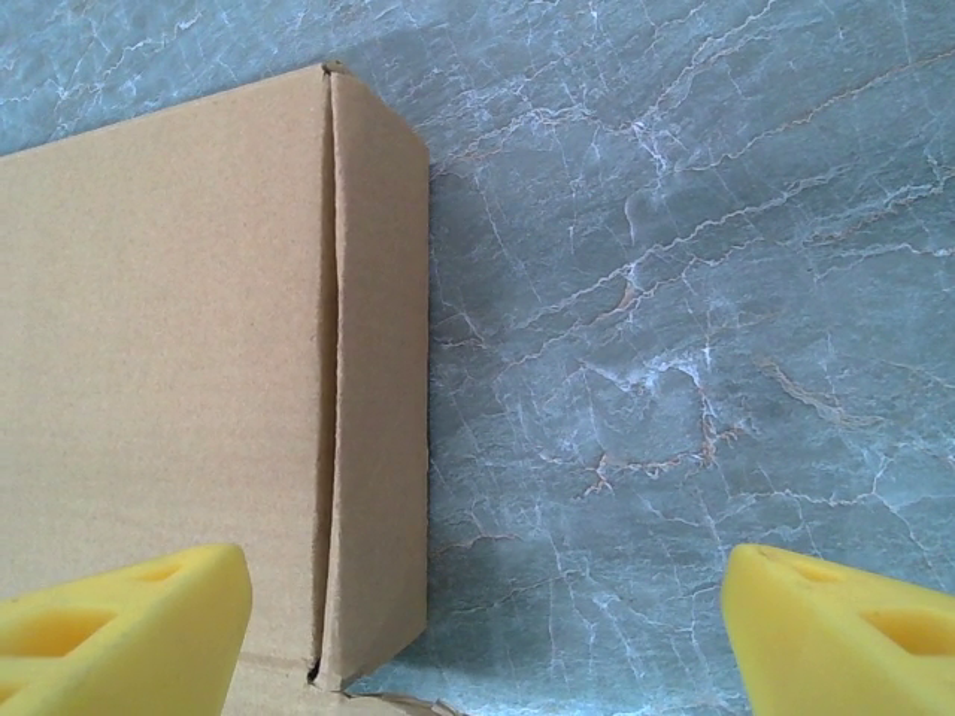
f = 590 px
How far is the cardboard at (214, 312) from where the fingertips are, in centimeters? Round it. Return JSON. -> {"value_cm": 13}
